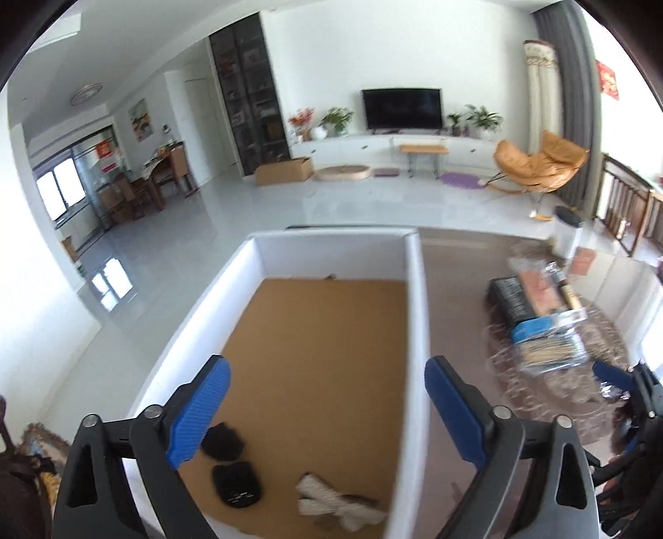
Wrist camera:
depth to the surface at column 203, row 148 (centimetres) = 336
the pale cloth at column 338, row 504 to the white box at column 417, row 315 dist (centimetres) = 22
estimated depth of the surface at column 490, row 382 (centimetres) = 27
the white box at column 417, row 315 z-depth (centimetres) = 27
